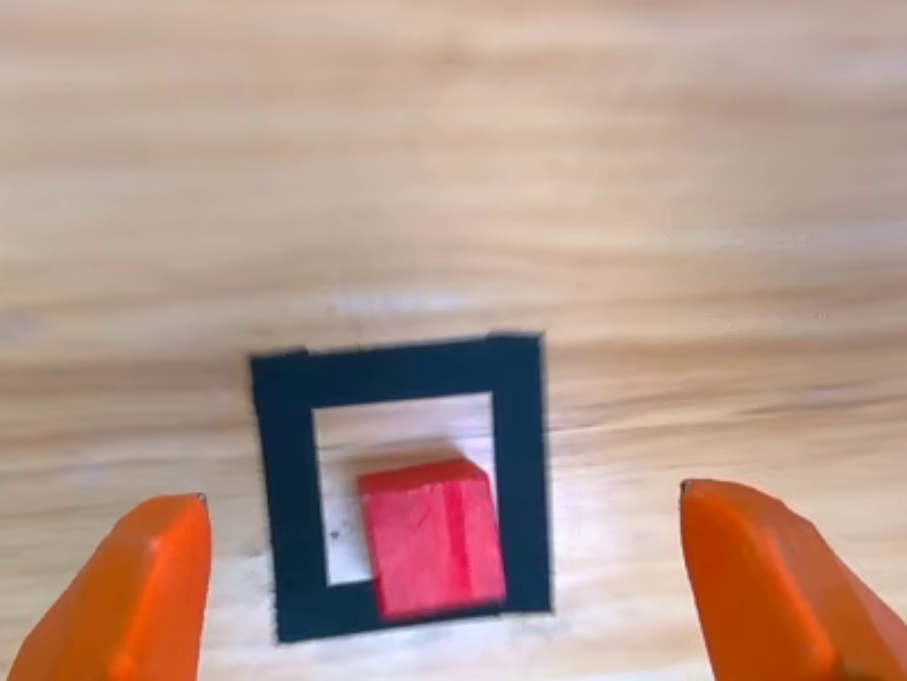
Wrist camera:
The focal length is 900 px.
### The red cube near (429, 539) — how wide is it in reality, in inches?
roughly 1.6 in

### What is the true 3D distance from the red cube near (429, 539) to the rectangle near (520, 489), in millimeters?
Straight line: 53 mm.

